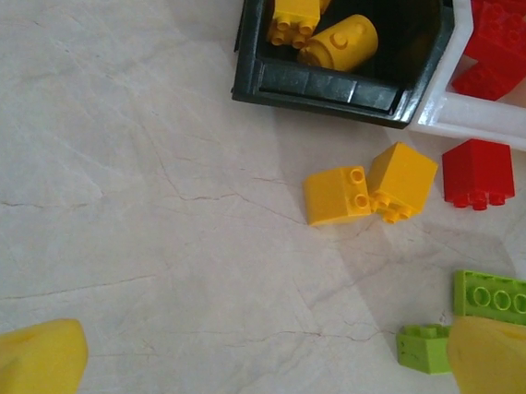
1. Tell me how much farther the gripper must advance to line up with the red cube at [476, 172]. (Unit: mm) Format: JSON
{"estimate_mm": 159}
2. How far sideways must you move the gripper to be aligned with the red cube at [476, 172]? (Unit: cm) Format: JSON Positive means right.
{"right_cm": 14.4}
